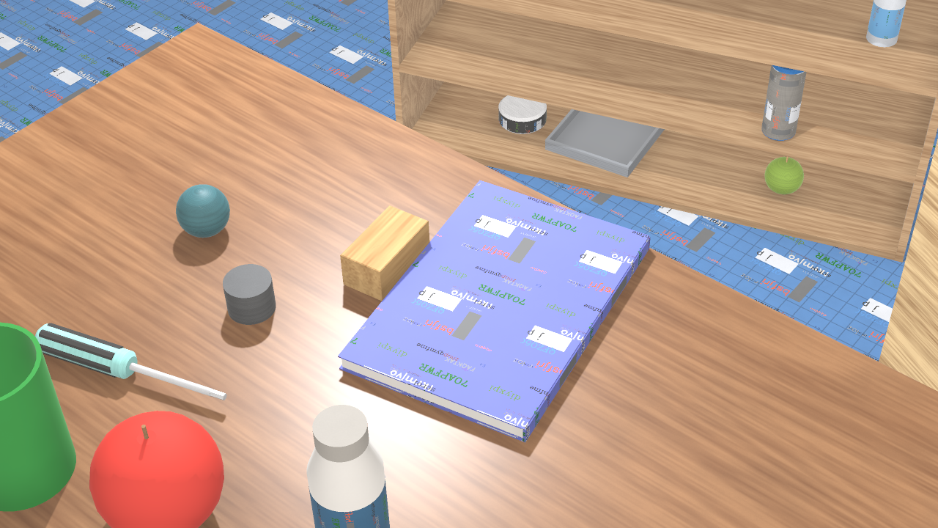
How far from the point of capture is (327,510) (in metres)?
0.786

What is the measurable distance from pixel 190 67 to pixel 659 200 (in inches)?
49.25

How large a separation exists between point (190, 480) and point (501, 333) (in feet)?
0.808

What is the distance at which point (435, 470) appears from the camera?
0.894m

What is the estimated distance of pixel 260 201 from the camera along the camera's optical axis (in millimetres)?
1088

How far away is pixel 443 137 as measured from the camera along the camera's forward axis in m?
2.470

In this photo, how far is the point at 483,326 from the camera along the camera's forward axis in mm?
967

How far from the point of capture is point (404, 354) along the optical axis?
3.116 feet

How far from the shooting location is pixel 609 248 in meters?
1.023

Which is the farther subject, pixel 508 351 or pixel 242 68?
pixel 242 68

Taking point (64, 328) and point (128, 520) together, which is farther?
point (64, 328)

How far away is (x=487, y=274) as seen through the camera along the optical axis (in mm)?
1005

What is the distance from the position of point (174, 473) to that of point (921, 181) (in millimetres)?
1580

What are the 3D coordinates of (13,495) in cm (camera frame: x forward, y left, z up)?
(86.7, 28.1, -14.3)

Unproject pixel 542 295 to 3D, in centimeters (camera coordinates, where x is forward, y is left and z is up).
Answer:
(98.9, -5.2, -2.2)

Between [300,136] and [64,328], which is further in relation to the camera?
[300,136]

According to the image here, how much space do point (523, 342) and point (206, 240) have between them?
0.869 ft
